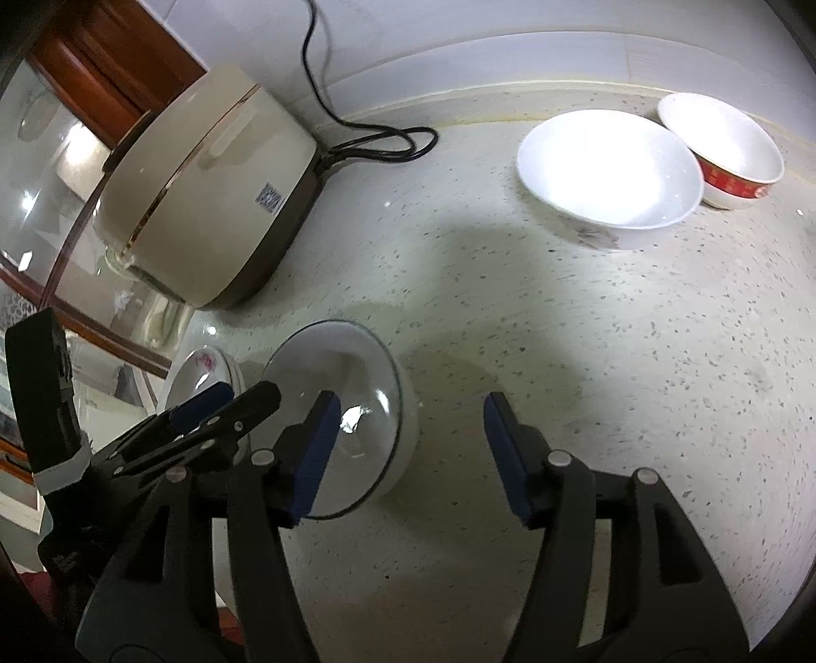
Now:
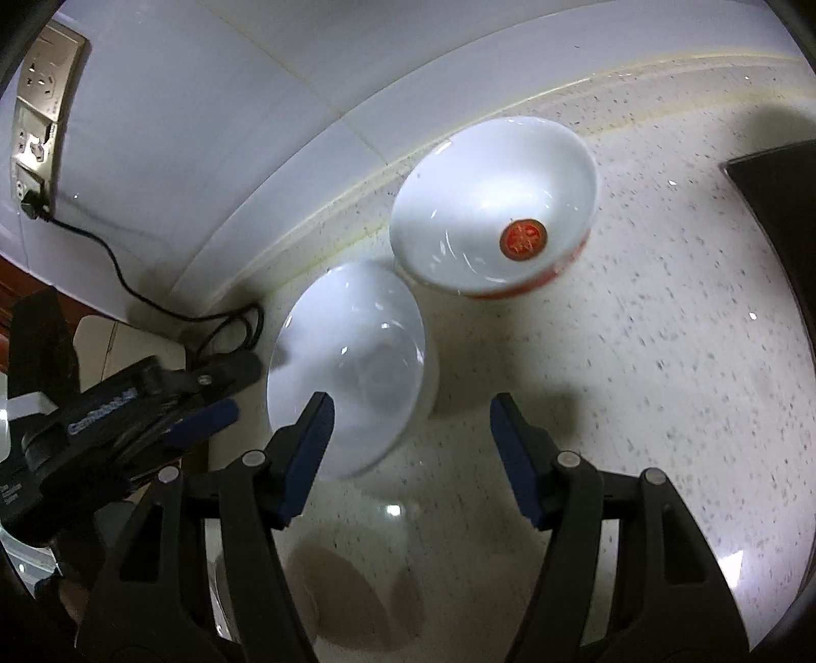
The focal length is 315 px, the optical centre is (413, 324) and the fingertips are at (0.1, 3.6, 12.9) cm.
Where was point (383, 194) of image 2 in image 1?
[619, 99]
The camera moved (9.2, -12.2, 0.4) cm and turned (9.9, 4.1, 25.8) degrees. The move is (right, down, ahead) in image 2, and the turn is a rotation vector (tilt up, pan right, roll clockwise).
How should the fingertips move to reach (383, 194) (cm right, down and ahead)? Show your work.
Same point in image 1: (619, 99)
Lens distortion: too large to triangulate
Depth by eye ≈ 22.3 cm
Right of the camera ≈ -2.3 cm
Down from the camera ≈ -9.8 cm
From the fingertips = (right, down, depth) - fingertips = (-2.3, -9.8, 22.3) - (0.1, 3.6, 12.9) = (-2.4, -13.4, 9.4) cm
Between the fingers? no
